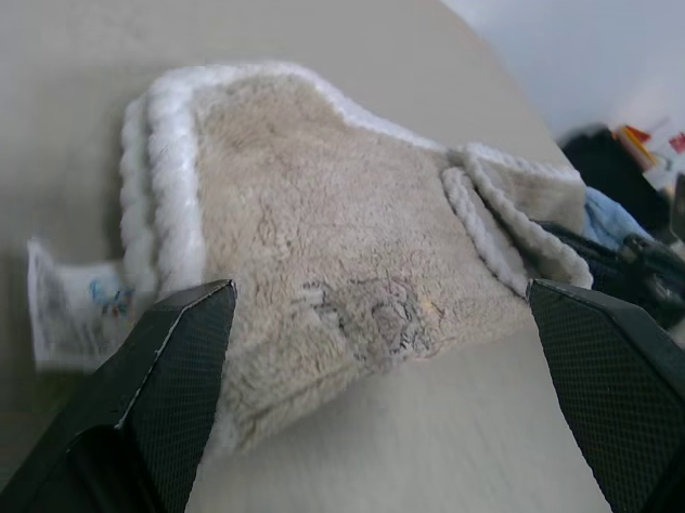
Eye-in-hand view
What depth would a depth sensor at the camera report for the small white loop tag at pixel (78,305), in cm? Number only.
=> 8
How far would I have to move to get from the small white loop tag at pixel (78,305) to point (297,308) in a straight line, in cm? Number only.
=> 5
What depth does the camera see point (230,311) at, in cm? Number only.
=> 9
